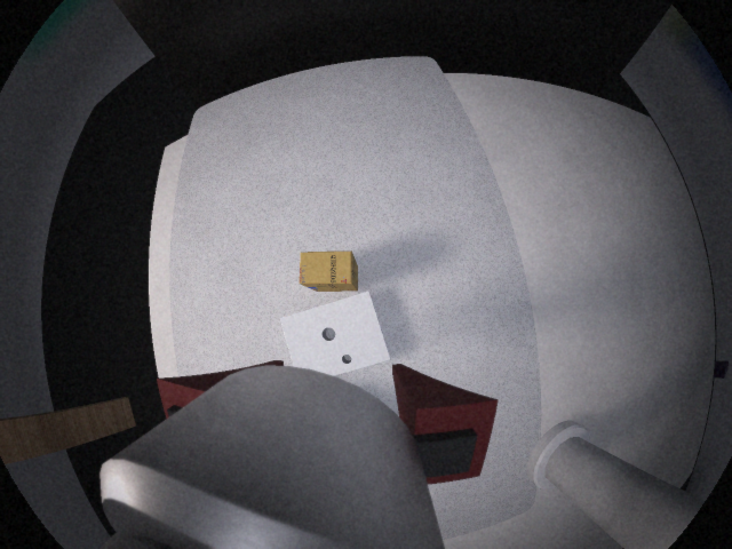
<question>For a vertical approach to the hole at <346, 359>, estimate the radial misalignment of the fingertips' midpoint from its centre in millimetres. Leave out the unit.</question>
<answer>2</answer>
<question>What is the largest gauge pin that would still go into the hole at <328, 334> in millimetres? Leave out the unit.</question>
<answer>12</answer>
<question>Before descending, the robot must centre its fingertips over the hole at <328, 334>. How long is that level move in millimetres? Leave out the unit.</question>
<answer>25</answer>
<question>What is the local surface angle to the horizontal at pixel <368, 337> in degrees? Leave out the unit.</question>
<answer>0</answer>
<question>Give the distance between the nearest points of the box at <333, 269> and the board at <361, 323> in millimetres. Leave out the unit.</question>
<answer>4</answer>
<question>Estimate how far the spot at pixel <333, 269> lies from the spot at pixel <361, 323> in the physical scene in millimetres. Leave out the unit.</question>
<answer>59</answer>
